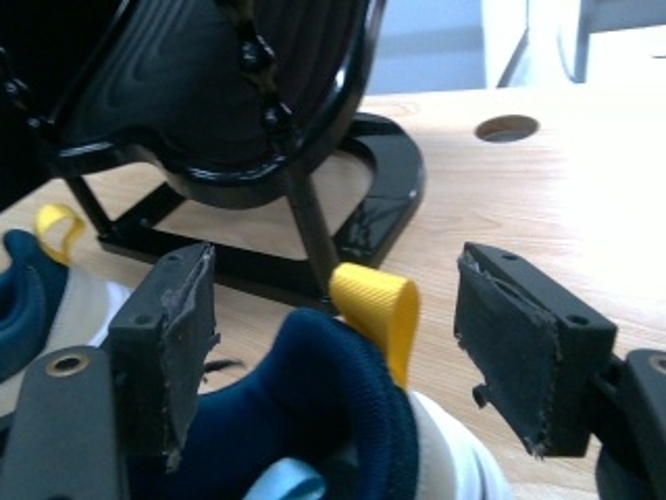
How far does the point at (63, 130) lie from the point of view of this shot? Tell me briefly.
35.0 cm, roughly.
Identify whichever of the point at (485, 209) and the point at (277, 415) lies farther from the camera. Tell me briefly.
It would be the point at (485, 209).
how much farther is the point at (142, 215) compared to the point at (244, 463)
Tell me briefly.
by 25.6 cm
Now find how far the point at (1, 259) is from the point at (277, 415). Tell me briefly.
About 43.9 cm.
What's the camera's distance to the point at (323, 415)? Tell me briefly.
15.3 cm, roughly.
What depth does the camera see the point at (1, 259) at? Tell me briefly.
It's 44.1 cm away.
